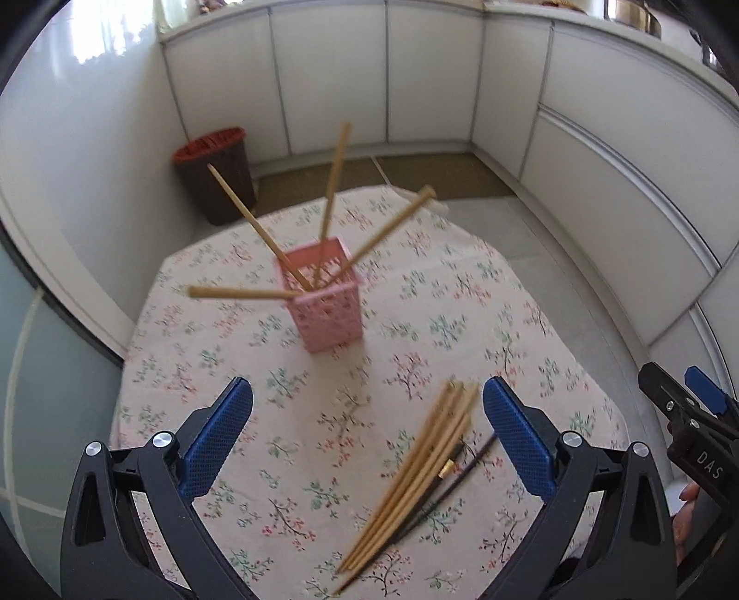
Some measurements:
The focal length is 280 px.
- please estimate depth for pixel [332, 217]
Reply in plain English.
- The z-distance from the camera to pixel [332, 217] is 46.1 cm.
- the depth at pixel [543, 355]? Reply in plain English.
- Looking through the camera, pixel [543, 355] is about 31.3 cm away.
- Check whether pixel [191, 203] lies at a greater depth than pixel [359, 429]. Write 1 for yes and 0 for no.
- 1
